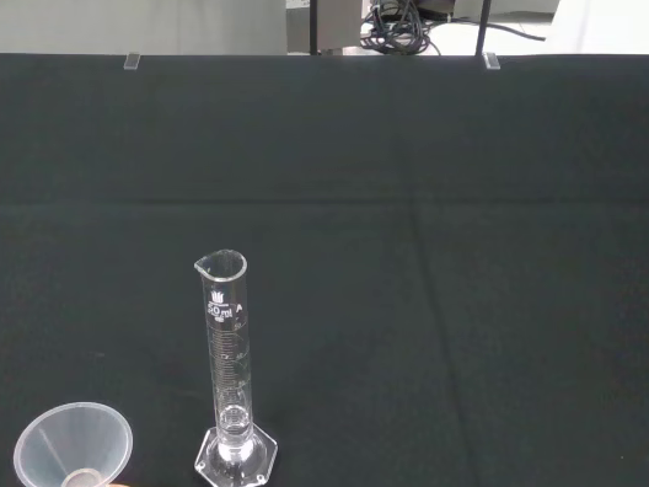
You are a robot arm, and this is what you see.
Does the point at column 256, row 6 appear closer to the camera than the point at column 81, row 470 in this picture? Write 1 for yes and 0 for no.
0
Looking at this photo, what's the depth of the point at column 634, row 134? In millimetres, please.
925
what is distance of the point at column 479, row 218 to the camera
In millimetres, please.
793
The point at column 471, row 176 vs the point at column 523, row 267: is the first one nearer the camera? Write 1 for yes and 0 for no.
0
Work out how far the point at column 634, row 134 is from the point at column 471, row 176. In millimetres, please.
231
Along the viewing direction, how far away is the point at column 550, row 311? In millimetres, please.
693
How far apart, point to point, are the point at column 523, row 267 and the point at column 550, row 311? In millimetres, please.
59
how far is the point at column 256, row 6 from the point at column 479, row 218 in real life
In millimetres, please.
1470
